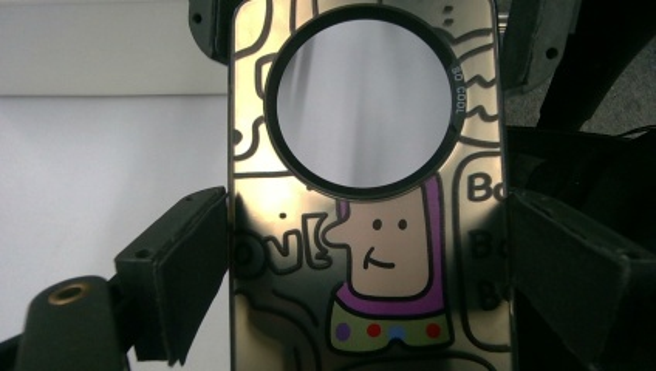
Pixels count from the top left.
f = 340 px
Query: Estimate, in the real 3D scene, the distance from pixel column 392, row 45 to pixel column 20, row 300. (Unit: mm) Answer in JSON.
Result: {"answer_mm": 269}
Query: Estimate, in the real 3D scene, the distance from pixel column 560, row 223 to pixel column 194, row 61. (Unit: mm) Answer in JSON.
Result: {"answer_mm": 231}
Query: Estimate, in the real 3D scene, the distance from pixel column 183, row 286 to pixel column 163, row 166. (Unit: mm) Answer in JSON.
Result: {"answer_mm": 201}
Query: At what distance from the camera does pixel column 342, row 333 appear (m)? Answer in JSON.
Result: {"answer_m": 0.083}
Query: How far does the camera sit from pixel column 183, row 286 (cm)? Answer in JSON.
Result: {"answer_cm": 6.6}
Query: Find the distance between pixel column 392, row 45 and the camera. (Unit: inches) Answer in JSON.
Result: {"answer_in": 3.5}
